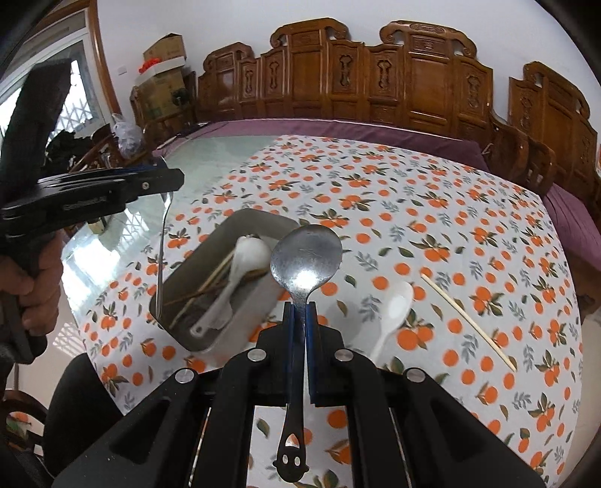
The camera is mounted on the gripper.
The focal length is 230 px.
Query: Distance from camera: which is greater, the single chopstick near (467, 318) or the tray near (259, 222)?
Result: the tray
Query: From this vantage point, how far off is the white ceramic spoon near (244, 259), in centimeters?
Result: about 30.3 centimetres
Query: Say whether the surface at (241, 139) sits closer to the lens than the surface at (197, 277) does. Reply YES or NO.
Result: NO
Query: For this image, is the orange-print tablecloth near (394, 195) less than 20 centimetres away from the camera? Reply YES or NO.
Result: NO
Query: Is the camera closer to the surface at (111, 349) than to the surface at (415, 379)? Reply YES or NO.
Result: NO
